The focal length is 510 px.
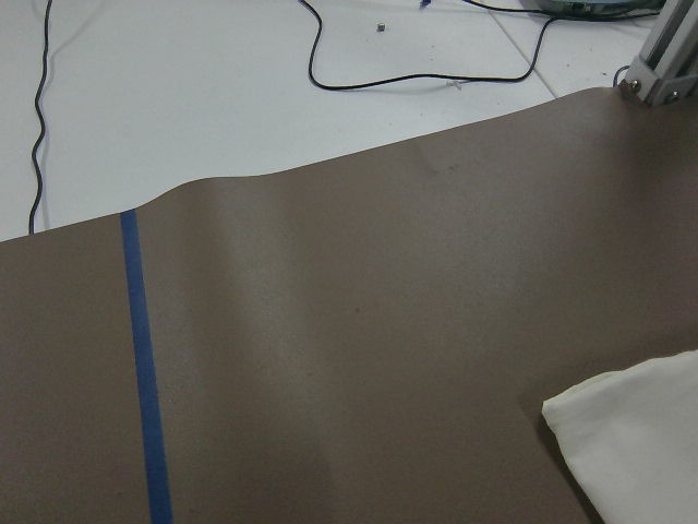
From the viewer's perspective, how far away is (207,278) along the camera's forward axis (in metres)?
0.304

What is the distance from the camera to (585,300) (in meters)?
0.291

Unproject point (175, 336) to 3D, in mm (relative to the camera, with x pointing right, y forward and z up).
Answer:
(-98, 286, -40)

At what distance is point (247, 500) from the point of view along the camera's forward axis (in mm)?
241

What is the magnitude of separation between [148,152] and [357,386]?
357 mm

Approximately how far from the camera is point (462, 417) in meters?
0.259

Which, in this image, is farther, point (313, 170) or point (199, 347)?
point (313, 170)

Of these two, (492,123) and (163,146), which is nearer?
(492,123)

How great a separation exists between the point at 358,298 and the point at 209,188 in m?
0.128

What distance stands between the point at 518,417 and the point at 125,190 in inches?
15.69

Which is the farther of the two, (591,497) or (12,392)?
(12,392)

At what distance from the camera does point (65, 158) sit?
502mm

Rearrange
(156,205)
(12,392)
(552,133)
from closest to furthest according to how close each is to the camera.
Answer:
1. (12,392)
2. (156,205)
3. (552,133)

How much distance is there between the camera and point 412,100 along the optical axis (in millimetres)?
535

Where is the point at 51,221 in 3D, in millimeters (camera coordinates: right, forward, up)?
(-272, 463, 40)

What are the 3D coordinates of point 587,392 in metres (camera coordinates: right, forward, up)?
(0.123, 0.262, -0.066)

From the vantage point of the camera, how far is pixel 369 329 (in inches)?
11.25

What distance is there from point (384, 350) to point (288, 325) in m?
0.056

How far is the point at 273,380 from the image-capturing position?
271 millimetres

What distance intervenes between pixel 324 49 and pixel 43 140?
0.315 metres

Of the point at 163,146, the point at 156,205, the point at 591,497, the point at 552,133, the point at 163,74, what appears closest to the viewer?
the point at 591,497

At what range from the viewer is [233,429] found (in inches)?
10.18

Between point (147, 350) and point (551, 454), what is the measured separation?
218mm
